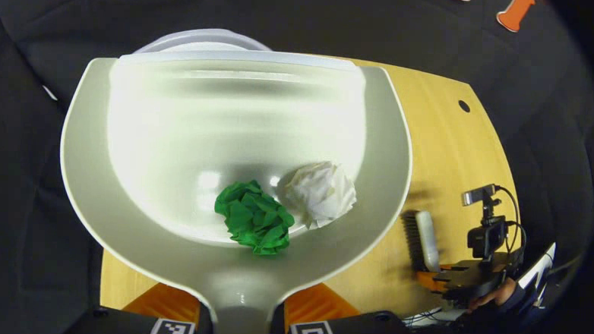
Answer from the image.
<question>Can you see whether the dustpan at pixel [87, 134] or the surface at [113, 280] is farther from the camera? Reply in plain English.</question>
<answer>The surface at [113, 280] is the farther one.</answer>
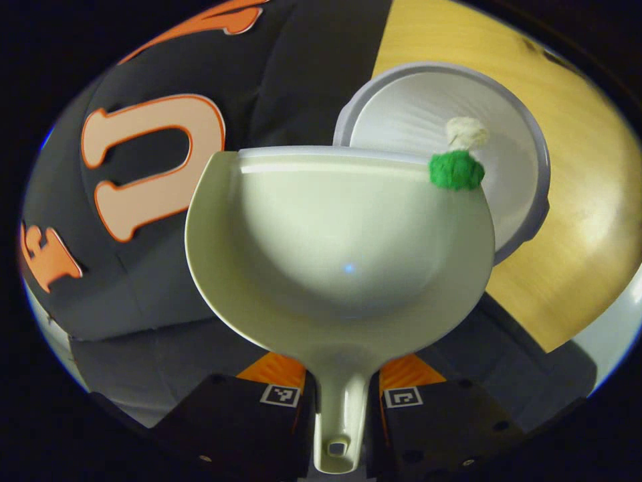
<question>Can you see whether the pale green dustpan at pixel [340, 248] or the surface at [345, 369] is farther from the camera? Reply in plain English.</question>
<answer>The pale green dustpan at pixel [340, 248] is the farther one.</answer>
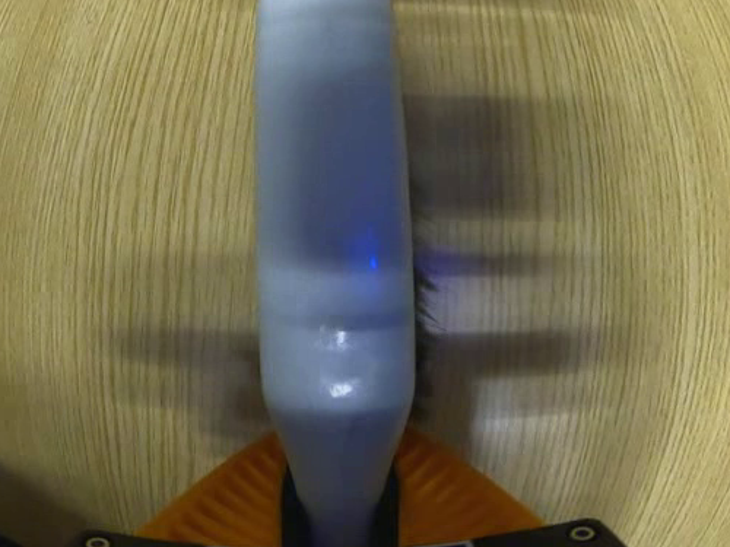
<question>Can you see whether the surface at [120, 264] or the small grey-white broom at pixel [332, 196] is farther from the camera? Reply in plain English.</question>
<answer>The surface at [120, 264] is the farther one.</answer>
